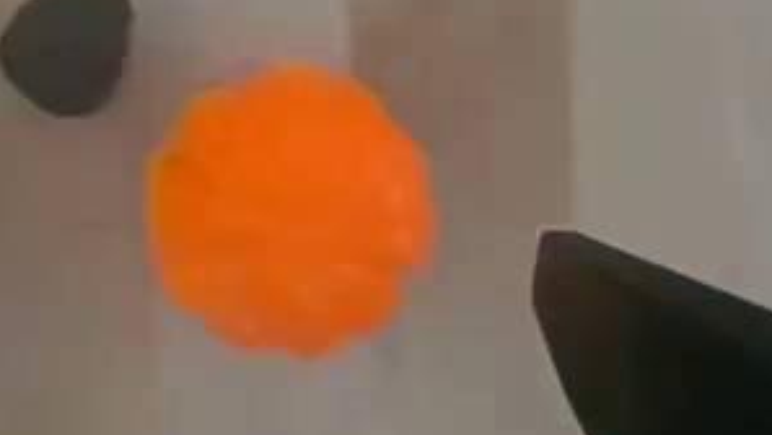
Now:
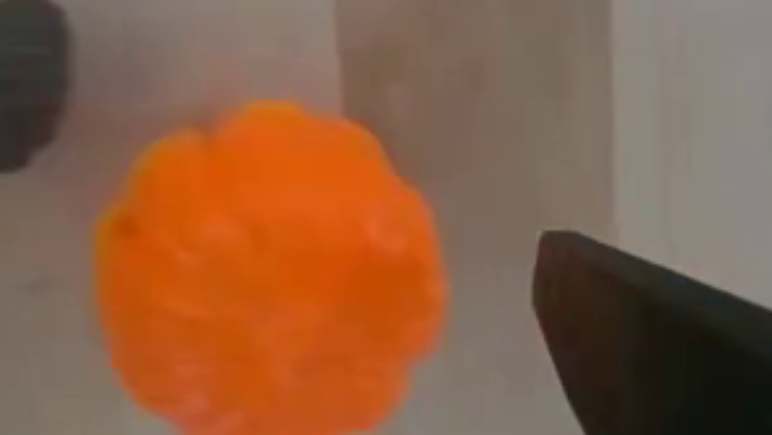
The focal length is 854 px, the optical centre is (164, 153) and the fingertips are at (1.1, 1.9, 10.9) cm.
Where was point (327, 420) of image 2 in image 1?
[333, 329]
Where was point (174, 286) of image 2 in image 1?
[213, 210]
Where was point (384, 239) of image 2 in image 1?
[382, 178]
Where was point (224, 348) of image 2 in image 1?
[251, 263]
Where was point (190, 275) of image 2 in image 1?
[225, 202]
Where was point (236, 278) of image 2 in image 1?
[263, 204]
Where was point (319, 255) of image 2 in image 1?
[329, 188]
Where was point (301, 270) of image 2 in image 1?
[314, 200]
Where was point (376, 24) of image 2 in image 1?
[376, 11]
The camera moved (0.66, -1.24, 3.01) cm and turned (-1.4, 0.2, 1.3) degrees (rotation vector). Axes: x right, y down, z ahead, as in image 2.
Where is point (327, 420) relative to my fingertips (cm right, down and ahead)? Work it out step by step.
Match in image 1: (333, 329)
Lens distortion: small
Corrected for the turn = (333, 329) rotated by (1.4, -0.2, -1.3) degrees = (333, 303)
Disparity in y = 303 - 420 = -117 px
Pixels from centre = 303 - 153 = 150 px
Depth = (focal length * move down - pixels from centre * move ahead) / disparity = (854 * (-1.24) - 150 * 3.01) / (-117) = (-1058.96 - 451.5) / (-117) = -1510.46 / (-117) = 12.9 cm
Right of the camera = (x - centre x) * depth / focal length = (327 - 164) * 12.9 / 854 = 2.5 cm
Down from the camera = (y - centre y) * depth / focal length = (420 - 153) * 12.9 / 854 = 4.0 cm
From the fingertips = (right, down, depth) - fingertips = (2.5, 4.0, 12.9) - (1.1, 1.9, 10.9) = (1.4, 2.1, 2.0) cm
Would the fingertips close on that exact spot? no
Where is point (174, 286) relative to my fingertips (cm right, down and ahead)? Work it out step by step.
Match in image 1: (213, 210)
Lens distortion: small
Corrected for the turn = (213, 210) rotated by (1.4, -0.2, -1.3) degrees = (211, 188)
Disparity in y = 188 - 286 = -98 px
Pixels from centre = 188 - 153 = 35 px
Depth = (focal length * move down - pixels from centre * move ahead) / disparity = (854 * (-1.24) - 35 * 3.01) / (-98) = (-1058.96 - 105.35) / (-98) = -1164.31 / (-98) = 11.9 cm
Right of the camera = (x - centre x) * depth / focal length = (174 - 164) * 11.9 / 854 = 0.1 cm
Down from the camera = (y - centre y) * depth / focal length = (286 - 153) * 11.9 / 854 = 1.9 cm
From the fingertips = (right, down, depth) - fingertips = (0.1, 1.9, 11.9) - (1.1, 1.9, 10.9) = (-1.0, 0.0, 1.0) cm
Would the fingertips close on that exact spot? maybe
